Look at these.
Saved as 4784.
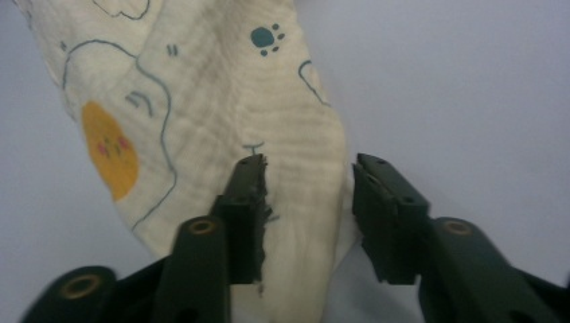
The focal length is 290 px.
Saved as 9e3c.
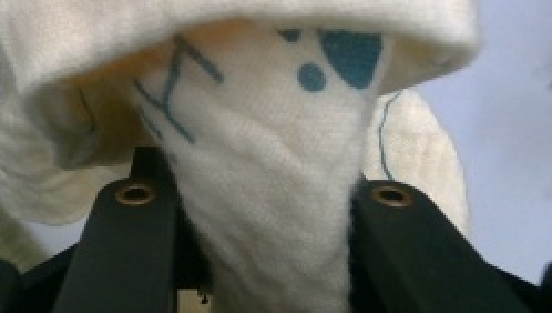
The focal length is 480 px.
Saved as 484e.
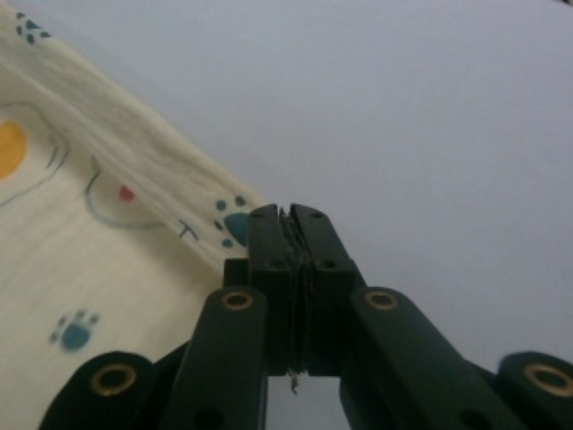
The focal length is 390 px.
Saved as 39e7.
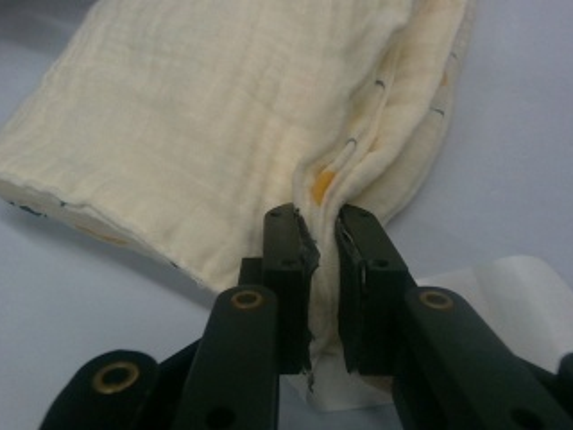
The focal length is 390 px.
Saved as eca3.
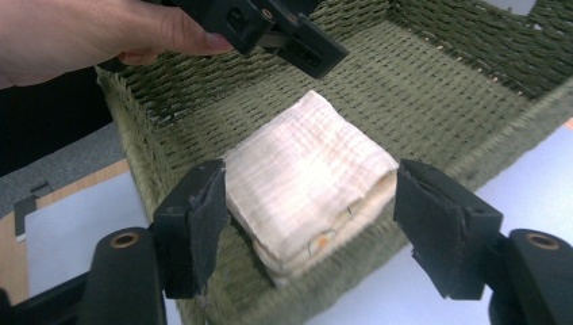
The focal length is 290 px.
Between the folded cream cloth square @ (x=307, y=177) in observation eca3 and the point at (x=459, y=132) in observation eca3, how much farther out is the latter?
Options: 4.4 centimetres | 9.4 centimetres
4.4 centimetres

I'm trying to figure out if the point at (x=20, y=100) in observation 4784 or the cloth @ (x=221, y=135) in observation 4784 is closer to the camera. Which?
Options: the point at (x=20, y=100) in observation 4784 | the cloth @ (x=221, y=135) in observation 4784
the cloth @ (x=221, y=135) in observation 4784

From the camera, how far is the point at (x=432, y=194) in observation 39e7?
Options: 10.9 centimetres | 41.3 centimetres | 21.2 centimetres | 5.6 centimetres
10.9 centimetres

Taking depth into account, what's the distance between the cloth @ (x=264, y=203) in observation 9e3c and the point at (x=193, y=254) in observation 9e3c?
1.9 centimetres

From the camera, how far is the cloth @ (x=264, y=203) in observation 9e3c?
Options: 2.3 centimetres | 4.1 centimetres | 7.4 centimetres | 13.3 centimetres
7.4 centimetres

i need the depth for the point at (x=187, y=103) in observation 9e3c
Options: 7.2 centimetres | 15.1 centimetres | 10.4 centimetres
7.2 centimetres

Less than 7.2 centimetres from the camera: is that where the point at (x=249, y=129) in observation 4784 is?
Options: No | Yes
No

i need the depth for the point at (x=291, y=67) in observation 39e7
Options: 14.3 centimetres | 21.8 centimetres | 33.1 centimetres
14.3 centimetres

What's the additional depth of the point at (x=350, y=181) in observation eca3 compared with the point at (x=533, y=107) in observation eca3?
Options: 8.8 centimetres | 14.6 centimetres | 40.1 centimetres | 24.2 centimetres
8.8 centimetres

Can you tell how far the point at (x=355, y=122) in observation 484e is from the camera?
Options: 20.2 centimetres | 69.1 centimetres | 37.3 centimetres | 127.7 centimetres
20.2 centimetres

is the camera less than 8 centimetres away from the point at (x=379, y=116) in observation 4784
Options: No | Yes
No

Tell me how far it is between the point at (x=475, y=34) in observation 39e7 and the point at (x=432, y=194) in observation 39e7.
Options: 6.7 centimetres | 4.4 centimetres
6.7 centimetres

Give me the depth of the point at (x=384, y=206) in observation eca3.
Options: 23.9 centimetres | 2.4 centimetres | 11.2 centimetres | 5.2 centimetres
23.9 centimetres

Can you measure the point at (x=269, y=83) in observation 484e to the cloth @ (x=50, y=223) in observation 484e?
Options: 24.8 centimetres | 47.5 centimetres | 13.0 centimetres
13.0 centimetres

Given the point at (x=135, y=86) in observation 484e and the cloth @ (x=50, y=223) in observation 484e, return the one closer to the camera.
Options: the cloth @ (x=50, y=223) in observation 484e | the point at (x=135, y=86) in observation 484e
the cloth @ (x=50, y=223) in observation 484e

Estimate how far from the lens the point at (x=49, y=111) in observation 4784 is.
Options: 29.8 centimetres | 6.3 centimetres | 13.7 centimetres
13.7 centimetres

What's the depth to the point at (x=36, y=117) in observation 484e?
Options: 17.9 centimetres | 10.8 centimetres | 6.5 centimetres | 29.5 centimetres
17.9 centimetres

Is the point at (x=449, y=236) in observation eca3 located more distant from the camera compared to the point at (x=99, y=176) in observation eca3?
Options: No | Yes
No

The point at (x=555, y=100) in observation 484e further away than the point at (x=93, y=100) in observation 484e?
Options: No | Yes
Yes

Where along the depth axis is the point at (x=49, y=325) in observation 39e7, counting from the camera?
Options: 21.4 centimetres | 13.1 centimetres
13.1 centimetres

